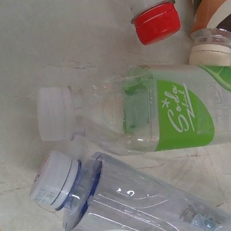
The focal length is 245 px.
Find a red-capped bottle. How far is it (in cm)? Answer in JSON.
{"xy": [157, 23], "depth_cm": 16.0}
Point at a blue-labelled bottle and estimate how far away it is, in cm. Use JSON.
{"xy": [135, 226], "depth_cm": 14.1}
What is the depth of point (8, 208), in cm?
16.5
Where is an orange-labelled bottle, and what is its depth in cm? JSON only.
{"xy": [219, 8], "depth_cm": 18.4}
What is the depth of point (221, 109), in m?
0.156
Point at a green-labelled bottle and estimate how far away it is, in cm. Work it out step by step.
Pixel: (185, 110)
Endpoints: (149, 65), (159, 150)
Apparent span = sqrt((159 - 149)^2 + (150 - 65)^2) = 86 px
Real span ≈ 5.1 cm
Distance = focal length * real span / apparent span = 245 * 5.1 / 86 = 14.5 cm
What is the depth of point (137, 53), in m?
0.199
